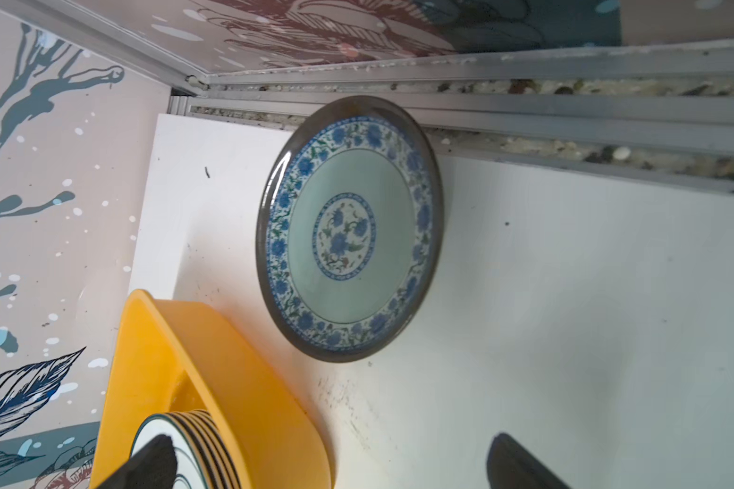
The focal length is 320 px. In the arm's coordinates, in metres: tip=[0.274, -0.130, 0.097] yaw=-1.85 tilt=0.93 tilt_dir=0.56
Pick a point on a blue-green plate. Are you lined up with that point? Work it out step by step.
Blue-green plate: pixel (350, 230)
Where the gripper would land, going straight down: (458, 395)
Error right in the image ≈ -0.065 m
Error up in the image ≈ 0.085 m
Image right, in the arm's axes = (cos(yaw), sin(yaw)) = (cos(-1.85), sin(-1.85)) = (-0.276, -0.961)
Image up, in the arm's axes = (-sin(yaw), cos(yaw)) = (0.961, -0.276)
Move = error right * image right + error up * image up = -0.065 * (-0.276, -0.961) + 0.085 * (0.961, -0.276) = (0.100, 0.039) m
New position = tip + move = (0.274, -0.130) + (0.100, 0.039) = (0.374, -0.091) m
Distance to move = sqrt(0.100^2 + 0.039^2) = 0.107 m
Lined up (within 0.02 m)? 0.107 >= 0.02, so no
